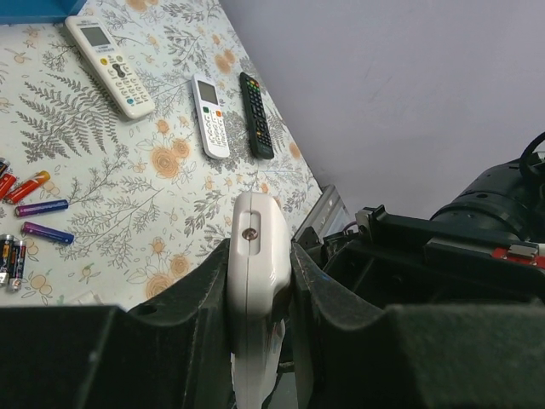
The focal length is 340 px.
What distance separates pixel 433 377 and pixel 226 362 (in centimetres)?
8.5

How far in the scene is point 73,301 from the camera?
12.45 inches

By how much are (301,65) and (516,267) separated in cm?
68.4

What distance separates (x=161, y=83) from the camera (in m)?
0.492

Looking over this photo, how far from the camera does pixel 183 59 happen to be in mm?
547

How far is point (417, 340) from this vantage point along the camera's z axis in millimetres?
32

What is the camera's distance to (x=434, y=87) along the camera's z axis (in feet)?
2.117

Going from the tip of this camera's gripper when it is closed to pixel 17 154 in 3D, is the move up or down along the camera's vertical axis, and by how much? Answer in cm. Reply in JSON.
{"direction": "up", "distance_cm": 6.9}

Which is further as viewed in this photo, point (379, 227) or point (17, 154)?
point (17, 154)

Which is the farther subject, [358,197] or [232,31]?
[358,197]

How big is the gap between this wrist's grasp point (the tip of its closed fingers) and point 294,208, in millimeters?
535

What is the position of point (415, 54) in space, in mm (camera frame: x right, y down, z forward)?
(287, -293, 632)

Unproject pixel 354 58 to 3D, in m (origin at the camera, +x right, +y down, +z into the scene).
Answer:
(0.182, -0.305, 0.680)

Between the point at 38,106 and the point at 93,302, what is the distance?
21.2 centimetres

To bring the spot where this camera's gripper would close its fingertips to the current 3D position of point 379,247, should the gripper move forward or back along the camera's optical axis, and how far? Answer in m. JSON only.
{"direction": "forward", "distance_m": 0.038}

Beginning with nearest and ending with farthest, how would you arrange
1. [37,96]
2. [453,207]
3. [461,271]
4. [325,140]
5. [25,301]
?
[461,271] < [453,207] < [25,301] < [37,96] < [325,140]

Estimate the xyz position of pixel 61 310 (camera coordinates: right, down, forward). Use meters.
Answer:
(-0.021, 0.011, 0.034)

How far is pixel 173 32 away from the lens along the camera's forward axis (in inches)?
21.57

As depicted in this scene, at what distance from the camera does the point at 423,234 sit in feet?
0.568

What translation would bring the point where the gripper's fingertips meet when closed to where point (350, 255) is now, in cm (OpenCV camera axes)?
(5.1, 1.0, 4.7)

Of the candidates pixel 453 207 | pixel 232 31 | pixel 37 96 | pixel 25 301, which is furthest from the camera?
pixel 232 31

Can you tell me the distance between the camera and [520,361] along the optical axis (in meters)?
0.031

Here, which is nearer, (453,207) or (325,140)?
(453,207)

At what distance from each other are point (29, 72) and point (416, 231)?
40.2 centimetres

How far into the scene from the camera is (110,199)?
0.377 m

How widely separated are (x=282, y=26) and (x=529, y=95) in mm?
489

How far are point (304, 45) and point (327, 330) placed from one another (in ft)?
2.476
